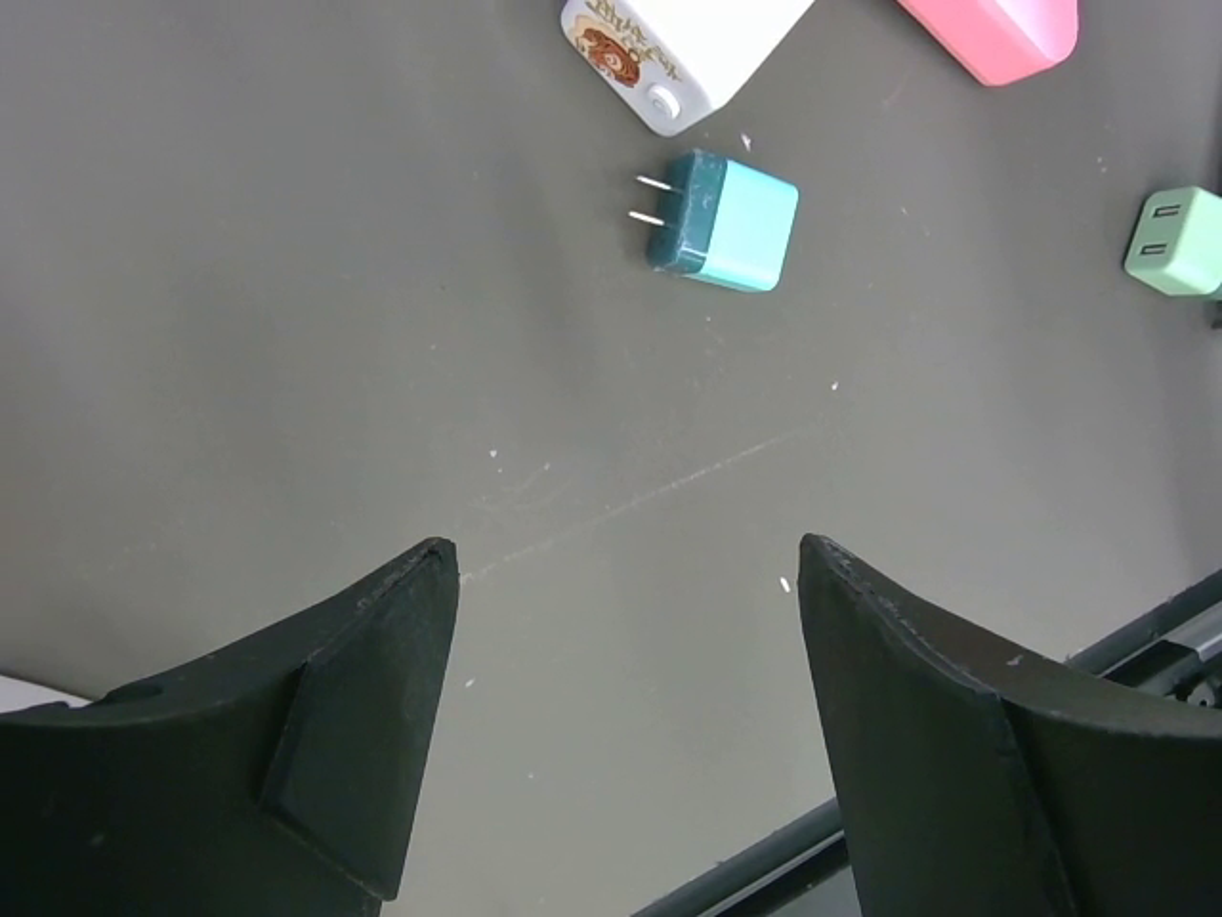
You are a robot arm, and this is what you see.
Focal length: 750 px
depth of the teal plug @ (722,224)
Estimated at 0.265 m.
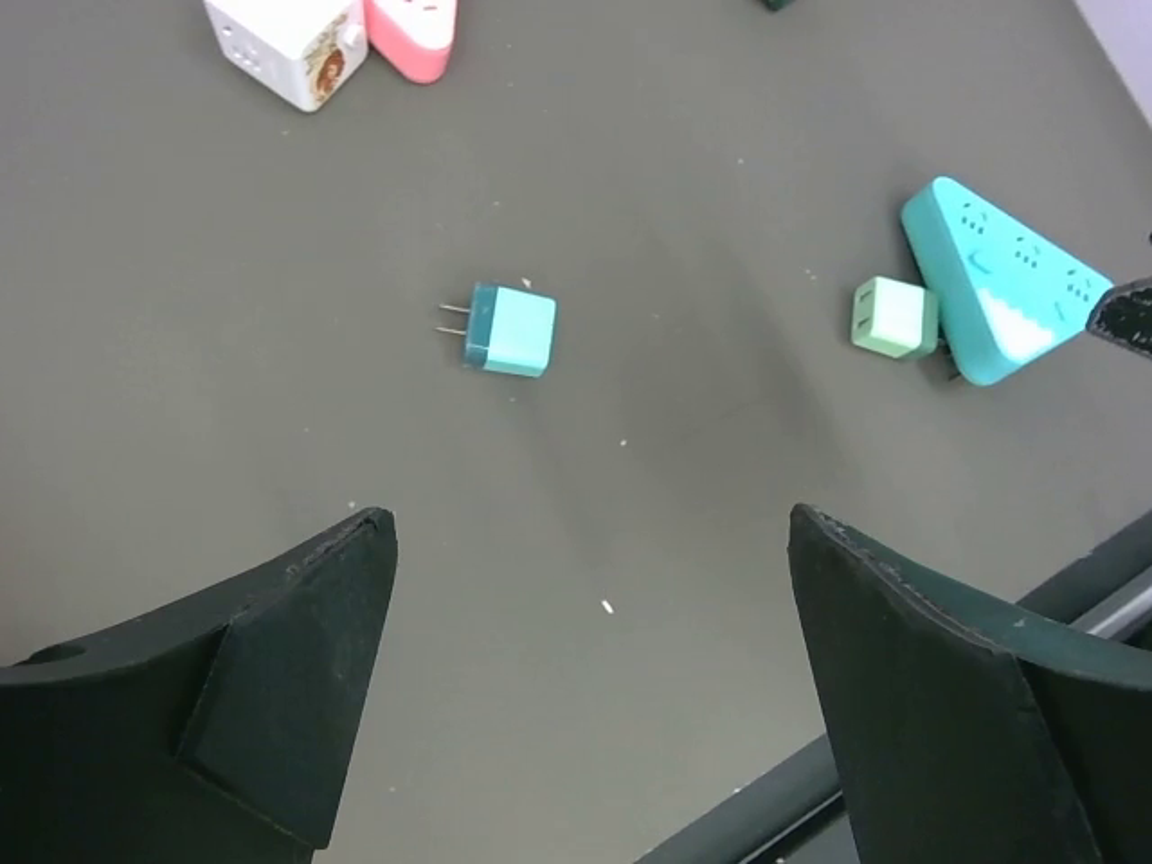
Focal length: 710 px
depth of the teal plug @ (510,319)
Estimated at 0.369 m.
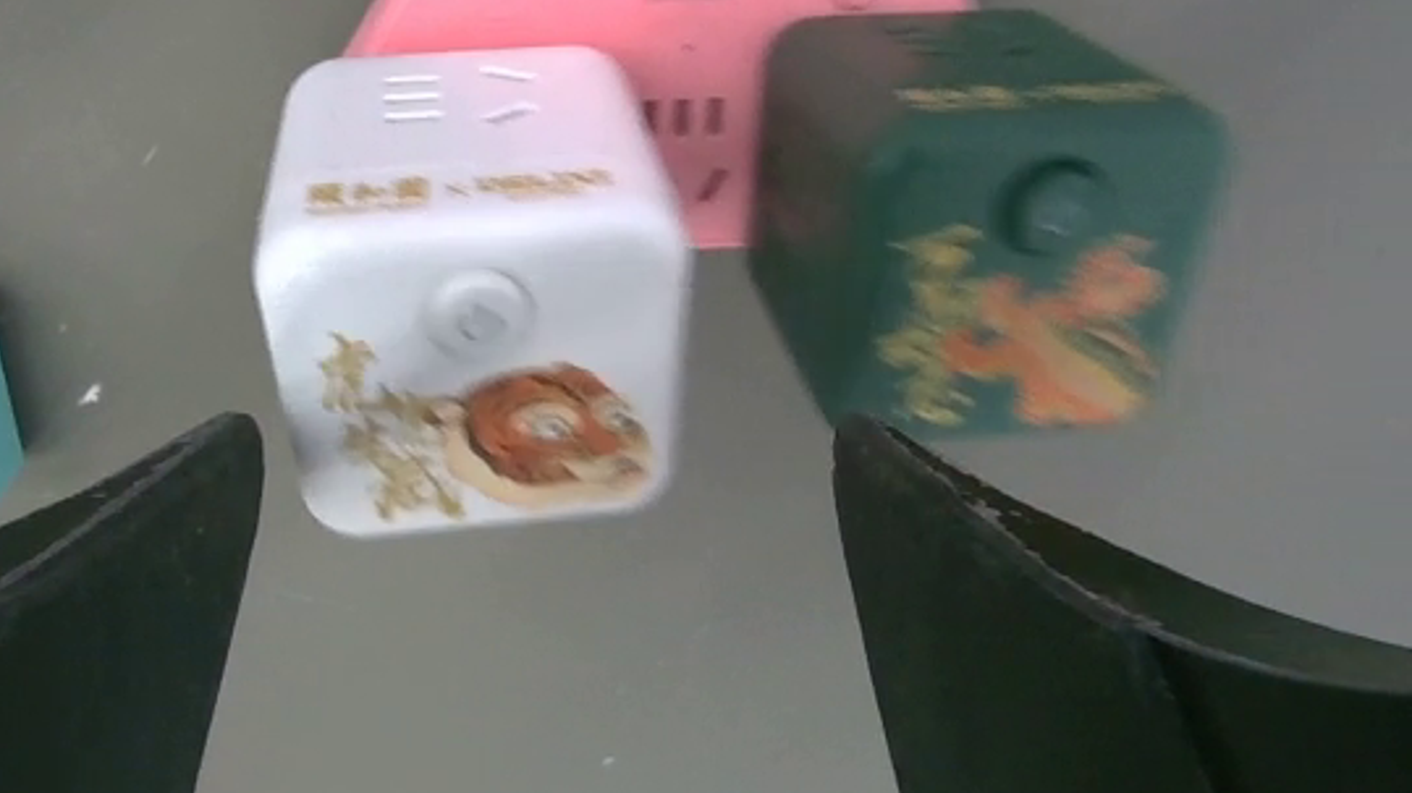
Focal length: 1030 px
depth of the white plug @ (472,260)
Estimated at 0.131 m.
